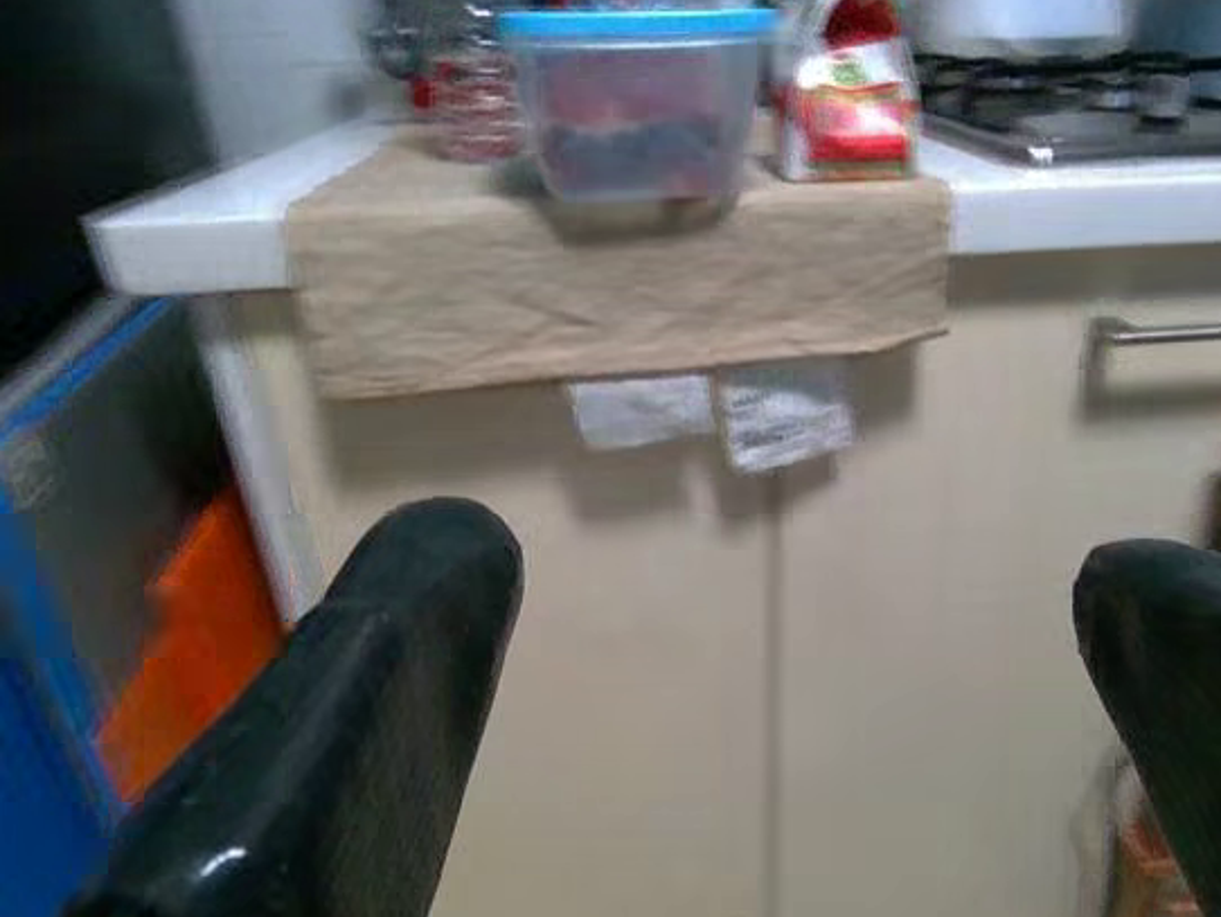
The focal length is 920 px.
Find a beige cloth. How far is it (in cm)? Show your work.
Pixel: (620, 266)
Opposite edges: (291, 281), (946, 225)
Size in the image = √((946 − 291)² + (281 − 225)²) = 657 px
True size ≈ 34.3 cm
Depth = focal length × true size ÷ size in the image = 920 × 34.3 ÷ 657 = 48.0 cm
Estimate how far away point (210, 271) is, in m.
0.47
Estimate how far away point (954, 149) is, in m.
0.61
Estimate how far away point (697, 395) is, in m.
0.51
